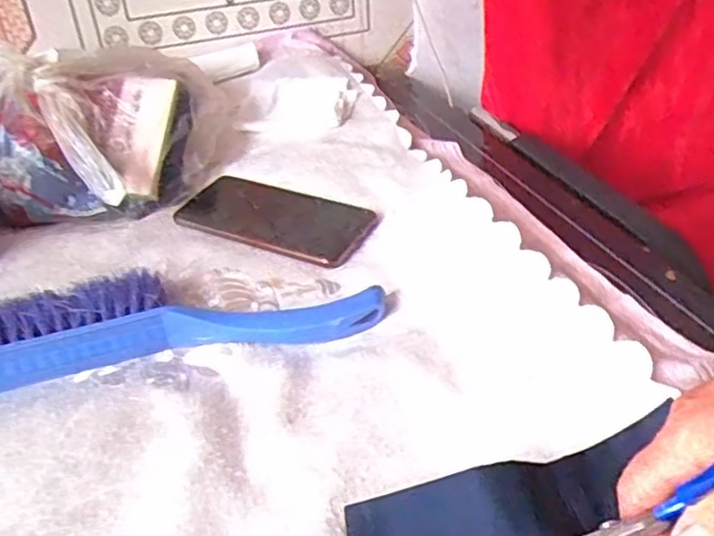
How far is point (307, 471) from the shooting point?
36.3cm

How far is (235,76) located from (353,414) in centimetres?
52.8

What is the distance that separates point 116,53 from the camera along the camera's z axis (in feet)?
2.140

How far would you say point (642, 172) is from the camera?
3.093 feet

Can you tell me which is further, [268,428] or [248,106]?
[248,106]

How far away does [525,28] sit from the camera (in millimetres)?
810

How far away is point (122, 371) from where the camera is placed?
45.4 cm

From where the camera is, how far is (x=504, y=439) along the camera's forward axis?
374 mm

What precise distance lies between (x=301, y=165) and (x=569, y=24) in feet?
1.280

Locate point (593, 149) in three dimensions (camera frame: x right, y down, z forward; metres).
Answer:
(0.308, -0.154, 0.896)

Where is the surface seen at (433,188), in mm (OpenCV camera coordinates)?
(66, -68, 597)

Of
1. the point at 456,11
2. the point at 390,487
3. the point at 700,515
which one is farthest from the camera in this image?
the point at 456,11

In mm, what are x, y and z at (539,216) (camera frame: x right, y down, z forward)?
(163, -46, 614)

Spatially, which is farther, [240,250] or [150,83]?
[150,83]

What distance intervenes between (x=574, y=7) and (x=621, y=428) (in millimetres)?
601

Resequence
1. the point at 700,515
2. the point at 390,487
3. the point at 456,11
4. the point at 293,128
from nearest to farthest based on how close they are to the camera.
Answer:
the point at 700,515
the point at 390,487
the point at 293,128
the point at 456,11

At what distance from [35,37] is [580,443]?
2.408ft

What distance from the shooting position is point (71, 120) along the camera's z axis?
602 millimetres

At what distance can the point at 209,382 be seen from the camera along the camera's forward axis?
439 millimetres

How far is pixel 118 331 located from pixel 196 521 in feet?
0.527

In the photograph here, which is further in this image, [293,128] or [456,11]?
[456,11]

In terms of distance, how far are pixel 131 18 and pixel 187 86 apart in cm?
20.6

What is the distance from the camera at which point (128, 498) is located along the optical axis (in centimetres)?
36.1
